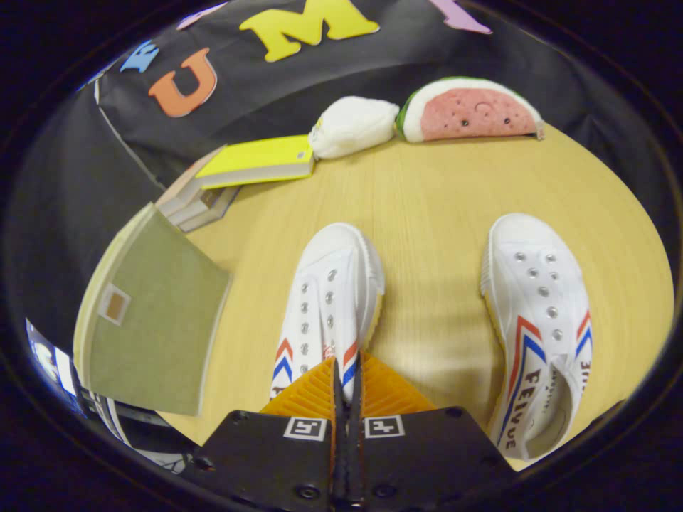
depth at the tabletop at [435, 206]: 240 millimeters
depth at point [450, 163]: 279 millimeters
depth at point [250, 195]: 431 millimeters
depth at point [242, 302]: 257 millimeters
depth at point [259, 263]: 287 millimeters
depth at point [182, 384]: 171 millimeters
